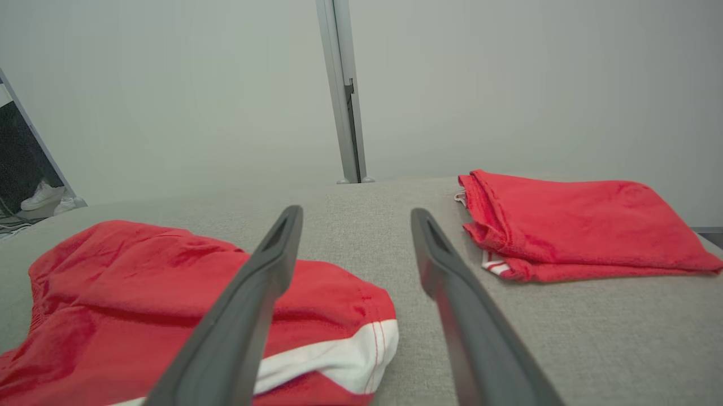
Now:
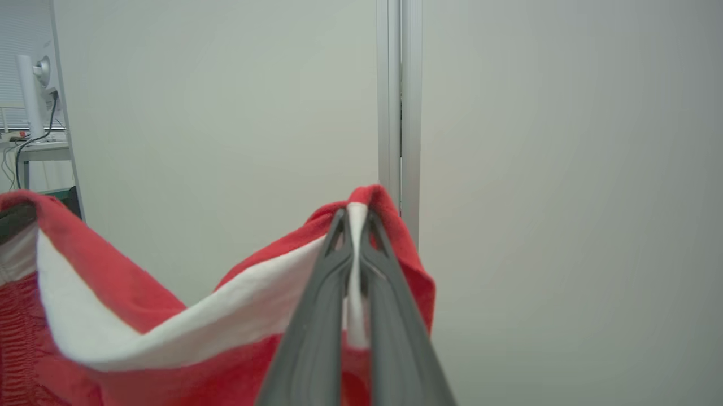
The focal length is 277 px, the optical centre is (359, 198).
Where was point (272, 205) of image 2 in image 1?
[237, 35]
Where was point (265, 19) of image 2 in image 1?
out of view
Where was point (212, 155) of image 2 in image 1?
out of view
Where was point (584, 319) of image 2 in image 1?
[481, 78]
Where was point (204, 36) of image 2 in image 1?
out of view
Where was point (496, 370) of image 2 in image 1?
[429, 134]
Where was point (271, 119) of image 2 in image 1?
out of view
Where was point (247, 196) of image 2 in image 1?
[212, 32]
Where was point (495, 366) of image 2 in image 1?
[429, 131]
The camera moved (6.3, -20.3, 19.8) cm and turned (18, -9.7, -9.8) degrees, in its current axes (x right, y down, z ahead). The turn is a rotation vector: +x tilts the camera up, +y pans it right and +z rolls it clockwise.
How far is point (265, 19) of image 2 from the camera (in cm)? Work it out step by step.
Same point in image 1: out of view, so can't triangulate
Depth: about 48.1 cm
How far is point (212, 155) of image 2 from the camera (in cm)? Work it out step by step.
Same point in image 1: out of view, so can't triangulate
Depth: about 57.5 cm
